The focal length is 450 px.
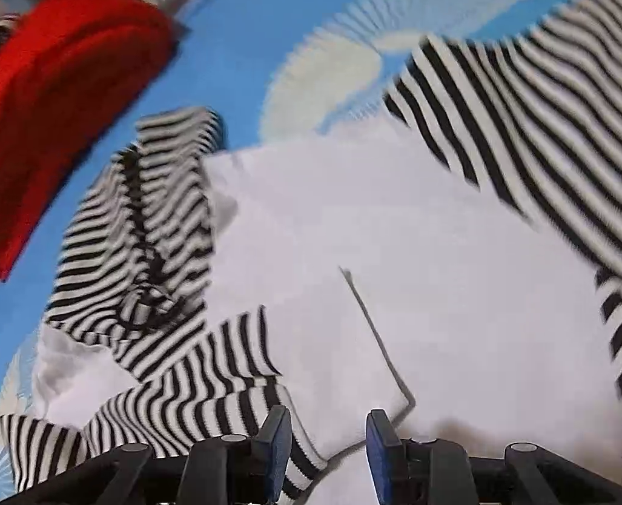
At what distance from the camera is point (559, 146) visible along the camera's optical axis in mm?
224

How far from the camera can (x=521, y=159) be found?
231 millimetres

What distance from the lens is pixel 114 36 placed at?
1.967ft

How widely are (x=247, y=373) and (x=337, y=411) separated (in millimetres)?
68

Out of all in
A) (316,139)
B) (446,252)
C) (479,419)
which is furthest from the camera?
(316,139)

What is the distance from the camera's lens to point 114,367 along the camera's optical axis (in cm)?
36.4

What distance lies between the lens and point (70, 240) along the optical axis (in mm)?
446

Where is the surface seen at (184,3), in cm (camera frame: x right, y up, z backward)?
(-25.7, 51.3, -80.0)

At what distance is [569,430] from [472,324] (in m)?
0.071

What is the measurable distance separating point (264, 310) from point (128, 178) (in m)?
0.256

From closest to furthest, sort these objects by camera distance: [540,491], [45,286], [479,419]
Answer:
1. [540,491]
2. [479,419]
3. [45,286]

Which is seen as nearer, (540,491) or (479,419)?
(540,491)

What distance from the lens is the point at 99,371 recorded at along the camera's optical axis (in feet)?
1.230

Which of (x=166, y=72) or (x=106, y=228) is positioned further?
(x=166, y=72)

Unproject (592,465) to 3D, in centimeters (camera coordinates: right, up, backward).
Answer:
(11.4, -8.2, -14.2)

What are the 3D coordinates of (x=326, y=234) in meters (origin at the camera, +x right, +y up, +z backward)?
(0.010, 0.012, -0.288)

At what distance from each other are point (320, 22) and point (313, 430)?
16.17 inches

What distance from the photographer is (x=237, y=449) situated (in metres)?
0.093

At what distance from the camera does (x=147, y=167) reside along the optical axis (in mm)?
443

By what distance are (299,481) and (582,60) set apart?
0.989 feet

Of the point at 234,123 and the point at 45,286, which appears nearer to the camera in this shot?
the point at 234,123

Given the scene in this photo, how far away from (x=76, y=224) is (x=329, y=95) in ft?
0.996

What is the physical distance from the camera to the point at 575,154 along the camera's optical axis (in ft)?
0.709
